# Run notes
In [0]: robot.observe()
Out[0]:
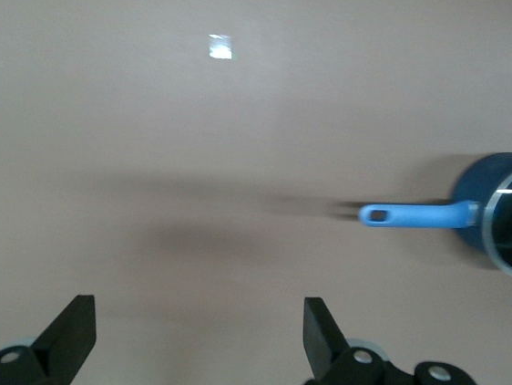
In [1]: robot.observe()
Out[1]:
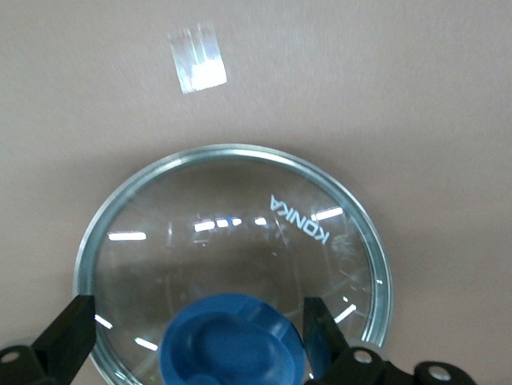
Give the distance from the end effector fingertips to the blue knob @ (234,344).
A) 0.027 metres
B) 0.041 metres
A)
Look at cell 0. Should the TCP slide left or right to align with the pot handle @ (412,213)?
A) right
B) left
A)
